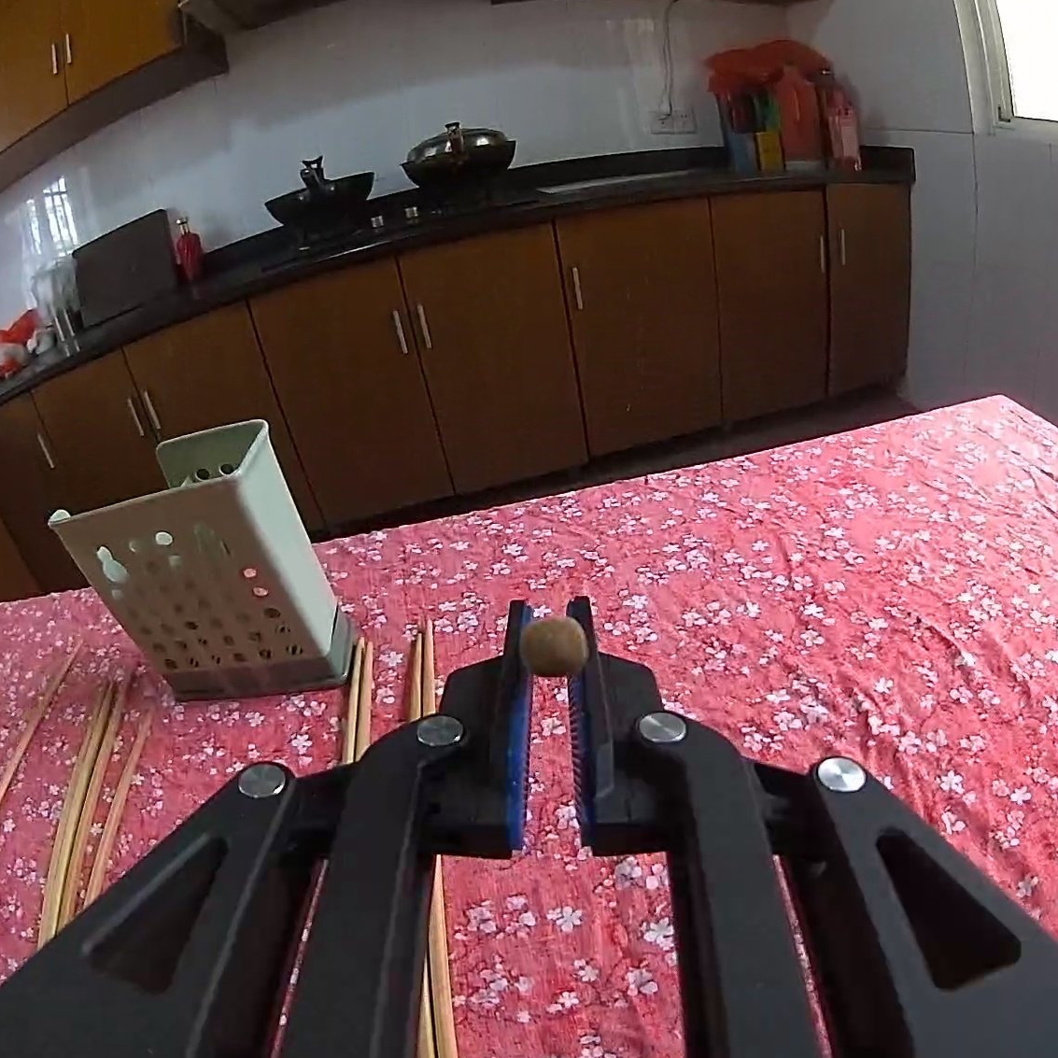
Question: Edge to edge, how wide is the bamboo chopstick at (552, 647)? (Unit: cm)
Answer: ~1 centimetre.

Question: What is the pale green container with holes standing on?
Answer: It is standing on the table covered with a cloth.

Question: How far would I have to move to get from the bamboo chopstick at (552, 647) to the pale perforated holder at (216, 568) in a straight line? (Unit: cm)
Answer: ~23 centimetres.

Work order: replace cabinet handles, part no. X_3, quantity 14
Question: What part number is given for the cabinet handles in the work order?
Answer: X_3

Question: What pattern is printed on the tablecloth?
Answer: Small white flowers

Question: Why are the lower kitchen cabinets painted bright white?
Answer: They aren't; they're brown.

